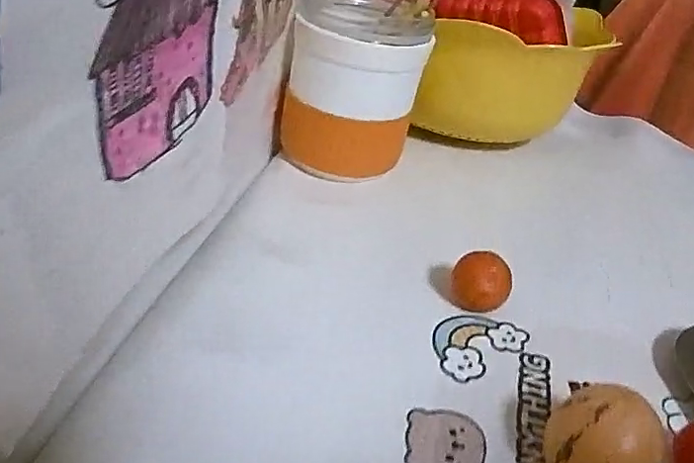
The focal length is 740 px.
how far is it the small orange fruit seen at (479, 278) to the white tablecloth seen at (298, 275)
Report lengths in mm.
~87 millimetres

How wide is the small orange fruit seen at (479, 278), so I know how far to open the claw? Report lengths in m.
0.031 metres, roughly.

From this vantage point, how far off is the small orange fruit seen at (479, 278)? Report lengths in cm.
Looks like 34.5 centimetres.

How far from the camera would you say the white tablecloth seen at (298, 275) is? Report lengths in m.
Looks like 0.354 metres.

